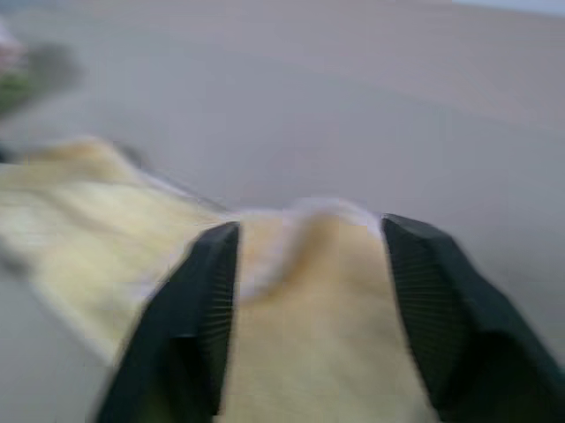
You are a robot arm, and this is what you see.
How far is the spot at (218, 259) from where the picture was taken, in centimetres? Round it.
Roughly 8 cm
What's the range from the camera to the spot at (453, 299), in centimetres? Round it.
Roughly 6 cm
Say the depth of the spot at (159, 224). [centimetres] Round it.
Roughly 23 cm
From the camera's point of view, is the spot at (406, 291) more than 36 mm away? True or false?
True
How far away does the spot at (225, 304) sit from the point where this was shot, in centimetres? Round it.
Roughly 8 cm
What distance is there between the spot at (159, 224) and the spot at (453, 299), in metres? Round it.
Roughly 0.20 m
